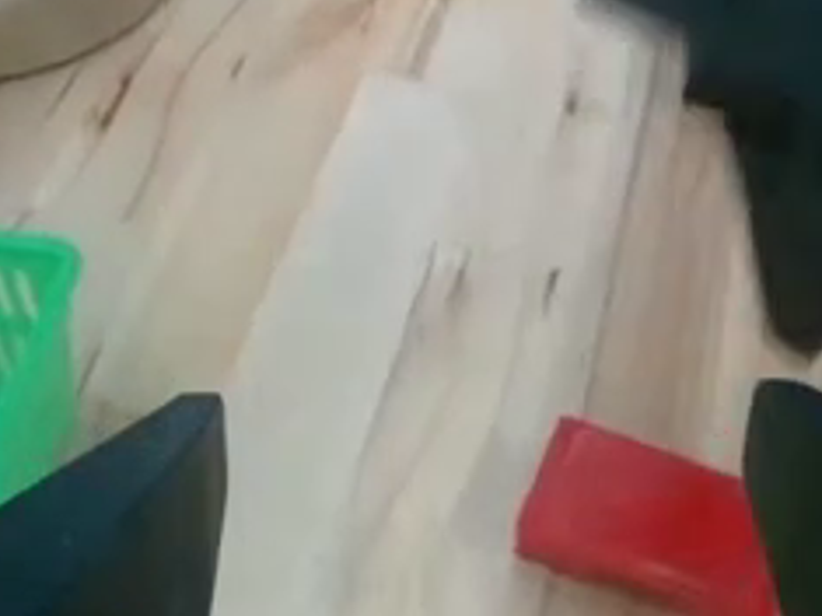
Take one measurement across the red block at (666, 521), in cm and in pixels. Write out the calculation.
Physical span ≈ 3.6 cm
Opposite edges: (637, 595), (692, 459)
Apparent span = √((692 - 637)² + (595 - 459)²) = 147 px
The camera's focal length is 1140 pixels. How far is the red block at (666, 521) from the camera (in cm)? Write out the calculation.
Distance from the camera = focal length · physical span / apparent span = 1140 · 3.6 / 147 = 27.9 cm
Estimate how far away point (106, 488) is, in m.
0.081
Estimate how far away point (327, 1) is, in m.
0.428
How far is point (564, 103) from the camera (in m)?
0.386
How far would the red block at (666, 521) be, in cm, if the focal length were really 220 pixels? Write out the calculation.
Distance from the camera = focal length · physical span / apparent span = 220 · 3.6 / 147 = 5.4 cm
